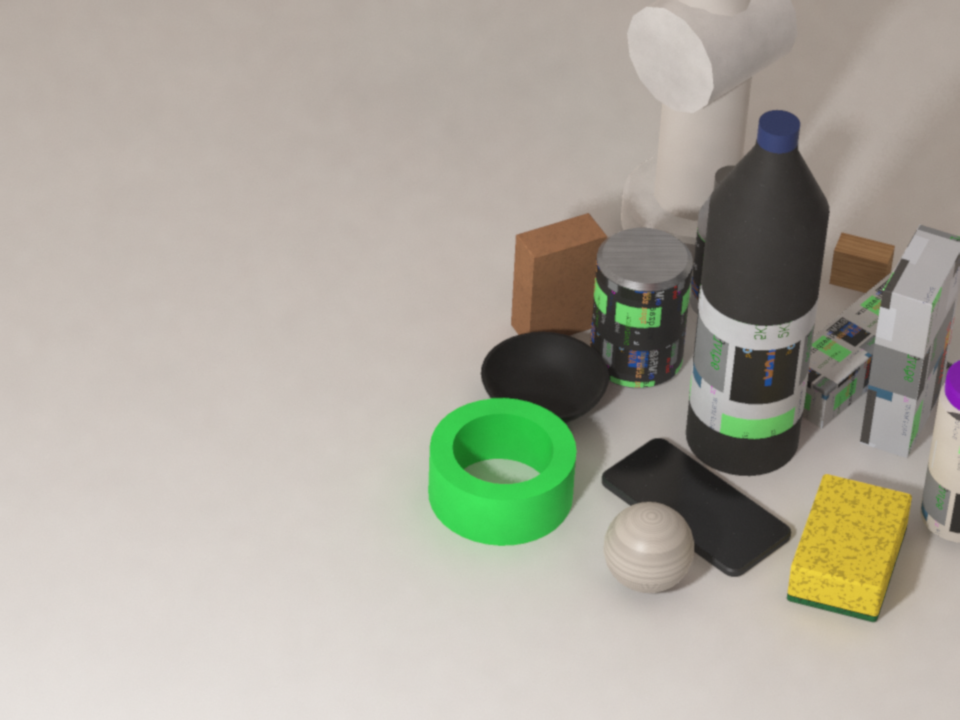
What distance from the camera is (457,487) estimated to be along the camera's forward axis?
2585 millimetres

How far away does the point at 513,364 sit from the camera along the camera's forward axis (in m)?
2.740

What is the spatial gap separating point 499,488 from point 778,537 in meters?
0.214

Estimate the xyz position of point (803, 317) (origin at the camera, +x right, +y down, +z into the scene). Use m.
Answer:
(0.239, -0.031, 2.579)

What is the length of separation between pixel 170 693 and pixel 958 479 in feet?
1.968

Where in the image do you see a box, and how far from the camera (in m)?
(912,341), 2.616 m

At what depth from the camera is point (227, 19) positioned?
3.074 metres

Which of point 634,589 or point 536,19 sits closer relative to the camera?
point 634,589

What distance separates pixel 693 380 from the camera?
2655mm

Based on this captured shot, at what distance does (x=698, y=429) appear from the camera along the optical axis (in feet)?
8.755

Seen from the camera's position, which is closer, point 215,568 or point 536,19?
point 215,568

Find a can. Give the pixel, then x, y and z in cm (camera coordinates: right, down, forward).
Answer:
[641,306], at (12.4, -4.1, 267.8)

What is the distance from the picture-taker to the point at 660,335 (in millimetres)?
2702

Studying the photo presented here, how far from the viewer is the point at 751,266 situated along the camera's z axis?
2532mm

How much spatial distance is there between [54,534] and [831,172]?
2.497 feet

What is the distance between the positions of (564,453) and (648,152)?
16.89 inches

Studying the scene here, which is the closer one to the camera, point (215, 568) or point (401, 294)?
point (215, 568)

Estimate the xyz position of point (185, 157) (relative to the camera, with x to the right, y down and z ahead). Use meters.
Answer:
(-0.247, -0.170, 2.932)

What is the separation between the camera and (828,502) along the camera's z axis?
2.603 metres
